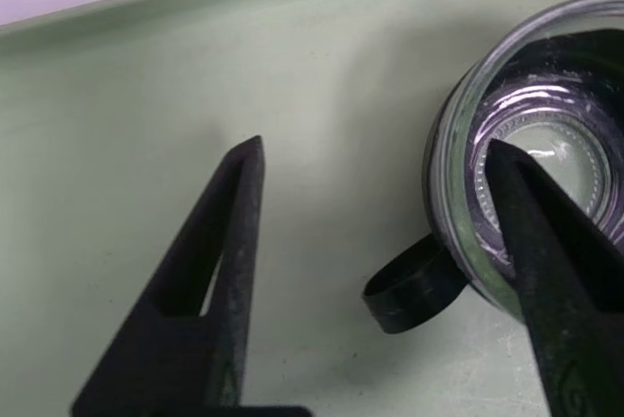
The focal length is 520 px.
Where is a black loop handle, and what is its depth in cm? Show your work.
Position in the image: (408, 291)
Opposite edges: (393, 259), (434, 316)
Size in the image = sqrt((434 - 393)^2 + (316 - 259)^2) = 70 px
Real size: about 1.8 cm
Depth = focal length * real size / size in the image = 520 * 1.8 / 70 = 13.4 cm
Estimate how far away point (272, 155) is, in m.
0.16
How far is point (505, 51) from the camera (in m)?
0.12
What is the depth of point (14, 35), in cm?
15.5
